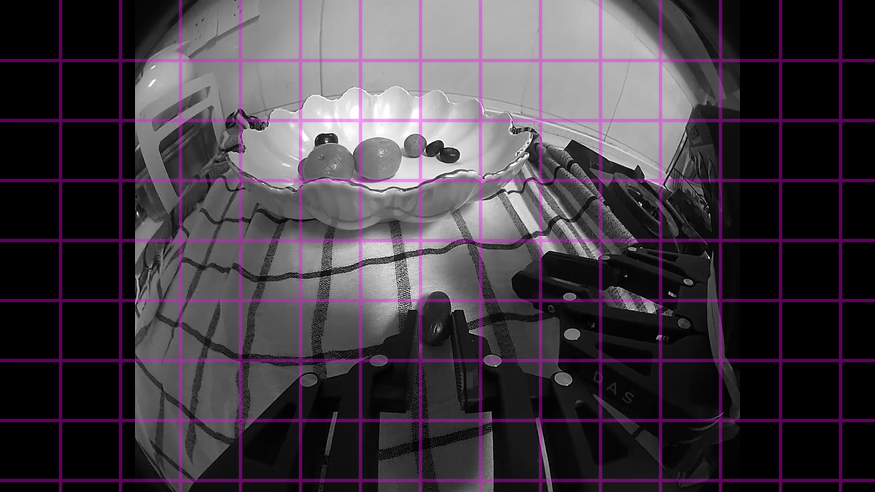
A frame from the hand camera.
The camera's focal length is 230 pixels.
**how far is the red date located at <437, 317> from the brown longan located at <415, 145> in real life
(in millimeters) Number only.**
186

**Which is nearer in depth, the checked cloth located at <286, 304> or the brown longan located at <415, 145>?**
checked cloth

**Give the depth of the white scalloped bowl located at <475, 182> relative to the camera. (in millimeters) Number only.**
120

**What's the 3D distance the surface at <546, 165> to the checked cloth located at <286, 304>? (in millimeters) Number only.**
301

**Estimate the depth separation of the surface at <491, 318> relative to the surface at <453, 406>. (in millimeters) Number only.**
34

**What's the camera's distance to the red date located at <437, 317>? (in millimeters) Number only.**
120

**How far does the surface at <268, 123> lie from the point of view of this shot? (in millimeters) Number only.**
180

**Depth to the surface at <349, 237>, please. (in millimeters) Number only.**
166

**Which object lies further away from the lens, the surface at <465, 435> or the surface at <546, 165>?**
surface at <546, 165>

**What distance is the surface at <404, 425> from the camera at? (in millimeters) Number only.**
92

